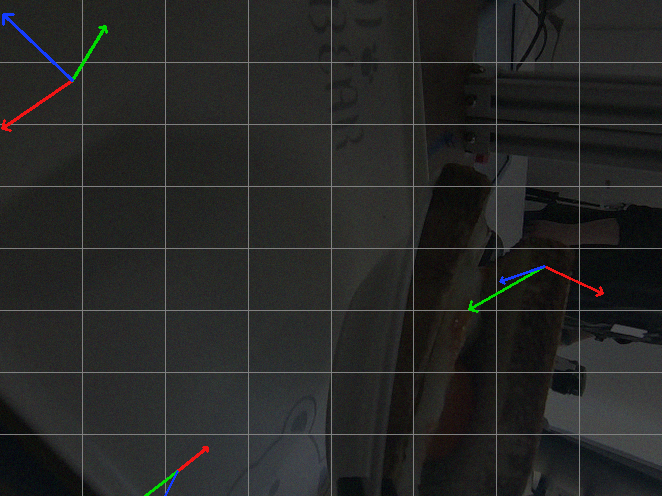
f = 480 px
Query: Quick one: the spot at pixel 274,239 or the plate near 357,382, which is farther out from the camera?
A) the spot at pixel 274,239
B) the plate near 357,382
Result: A
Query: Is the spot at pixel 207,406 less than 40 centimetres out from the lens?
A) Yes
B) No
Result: A
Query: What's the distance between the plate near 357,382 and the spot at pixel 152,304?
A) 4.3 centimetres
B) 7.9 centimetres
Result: B
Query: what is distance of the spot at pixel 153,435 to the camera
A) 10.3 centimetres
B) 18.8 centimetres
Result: B
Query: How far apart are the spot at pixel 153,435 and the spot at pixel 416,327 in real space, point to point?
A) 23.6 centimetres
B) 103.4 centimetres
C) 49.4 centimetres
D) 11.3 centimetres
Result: D
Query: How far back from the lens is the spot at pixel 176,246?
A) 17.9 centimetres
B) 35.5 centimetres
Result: A
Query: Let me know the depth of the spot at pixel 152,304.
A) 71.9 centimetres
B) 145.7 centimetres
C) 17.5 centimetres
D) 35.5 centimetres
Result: C
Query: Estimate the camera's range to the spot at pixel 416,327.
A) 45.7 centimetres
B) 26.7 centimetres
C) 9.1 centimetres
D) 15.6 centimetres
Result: D
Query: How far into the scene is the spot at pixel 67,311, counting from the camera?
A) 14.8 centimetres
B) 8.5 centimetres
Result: A
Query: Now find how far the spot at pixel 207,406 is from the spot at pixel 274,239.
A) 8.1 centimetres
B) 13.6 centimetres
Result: A
